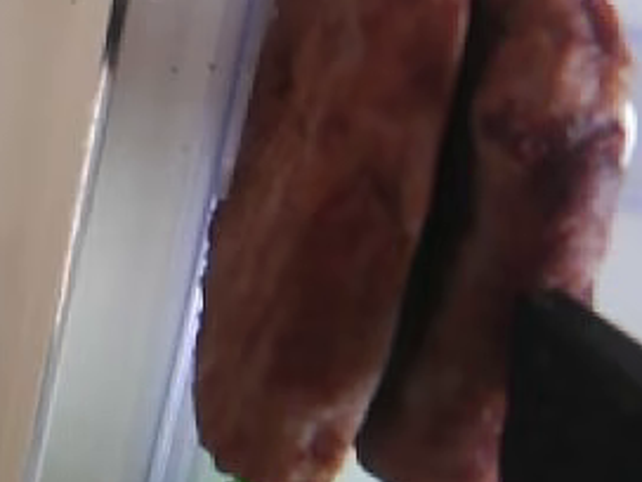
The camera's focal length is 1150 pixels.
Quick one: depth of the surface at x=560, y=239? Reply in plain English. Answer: The surface at x=560, y=239 appears at a camera distance of 0.123m.
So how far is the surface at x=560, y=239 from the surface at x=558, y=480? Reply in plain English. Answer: The 3D distance between the surface at x=560, y=239 and the surface at x=558, y=480 comes to 0.024m.
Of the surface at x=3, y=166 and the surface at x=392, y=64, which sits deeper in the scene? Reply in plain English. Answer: Between the surface at x=3, y=166 and the surface at x=392, y=64, the greater distance from the camera belongs to the surface at x=3, y=166.
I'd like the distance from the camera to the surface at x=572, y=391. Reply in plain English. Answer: In camera coordinates, the surface at x=572, y=391 has a depth of 0.110m.
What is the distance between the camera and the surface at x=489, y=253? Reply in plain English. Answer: The range from the camera to the surface at x=489, y=253 is 0.127m.
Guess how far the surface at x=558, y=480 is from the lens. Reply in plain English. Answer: Along the camera's viewing axis, the surface at x=558, y=480 is 0.114m out.
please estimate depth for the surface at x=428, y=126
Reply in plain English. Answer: Along the camera's viewing axis, the surface at x=428, y=126 is 0.125m out.
